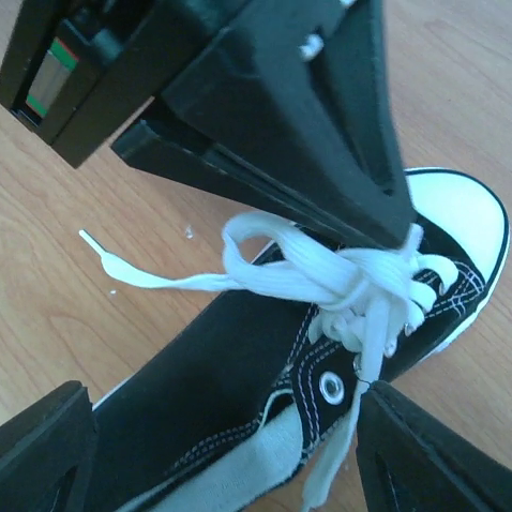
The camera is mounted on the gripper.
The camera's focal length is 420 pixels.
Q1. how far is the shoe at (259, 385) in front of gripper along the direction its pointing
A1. Around 51 mm

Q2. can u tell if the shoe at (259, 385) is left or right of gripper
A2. Right

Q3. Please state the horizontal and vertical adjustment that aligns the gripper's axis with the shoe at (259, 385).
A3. Right by 13 mm, down by 41 mm

